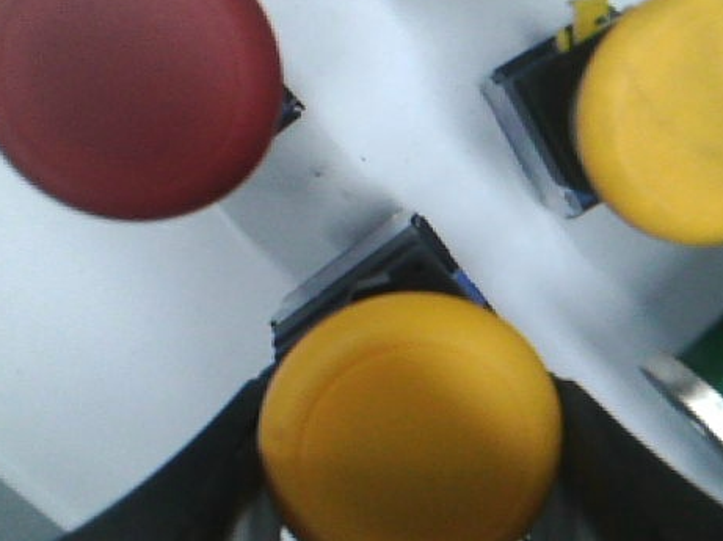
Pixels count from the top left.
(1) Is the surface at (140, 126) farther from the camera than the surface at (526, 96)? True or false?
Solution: False.
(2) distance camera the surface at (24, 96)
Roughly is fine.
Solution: Roughly 99 mm from the viewpoint.
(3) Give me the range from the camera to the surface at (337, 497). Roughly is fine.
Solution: 101 mm from the camera.
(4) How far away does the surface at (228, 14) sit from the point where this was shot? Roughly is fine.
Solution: About 97 mm.
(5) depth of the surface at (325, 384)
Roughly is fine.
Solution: That's 102 mm.
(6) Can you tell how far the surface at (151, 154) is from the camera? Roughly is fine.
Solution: Close to 101 mm.
